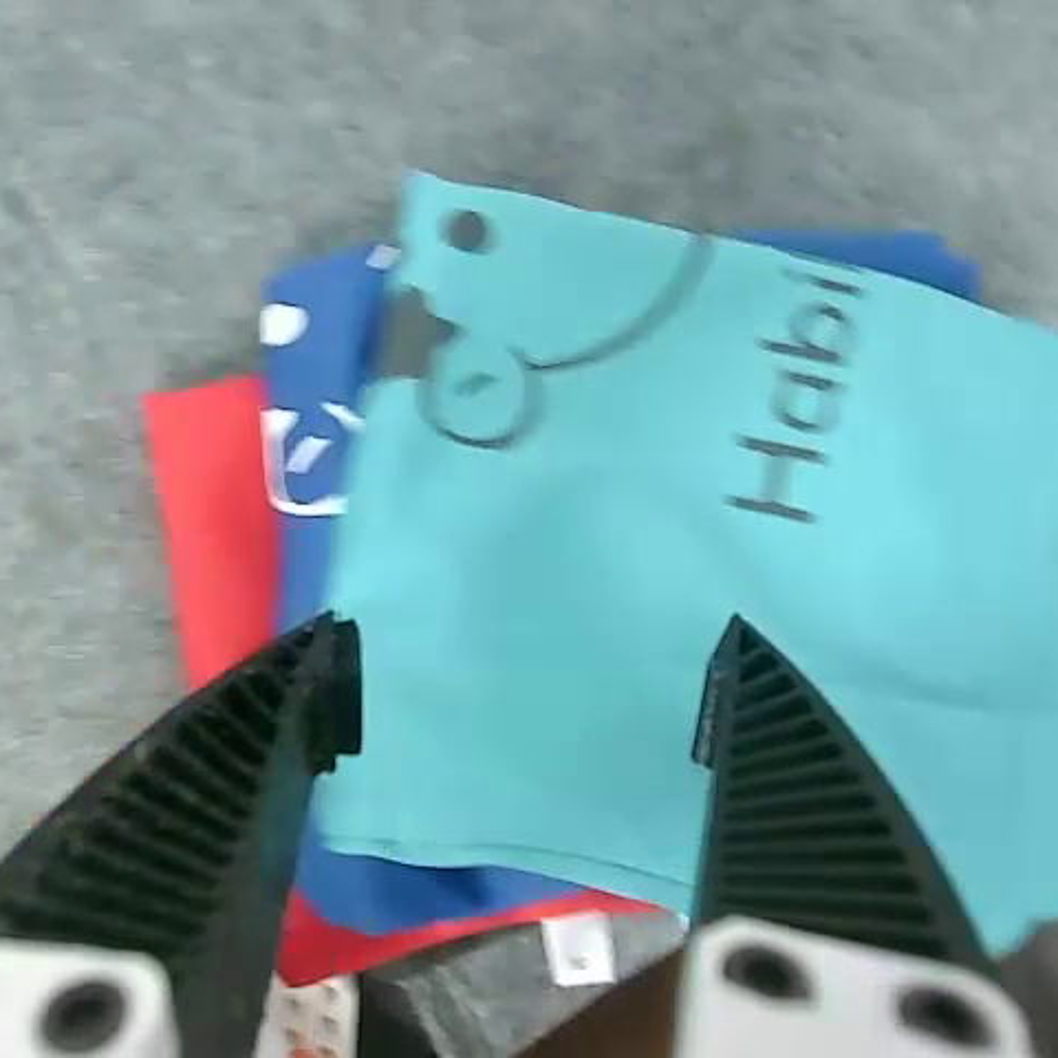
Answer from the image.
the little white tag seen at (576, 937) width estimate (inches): 0.6
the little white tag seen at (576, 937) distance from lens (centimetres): 24.8
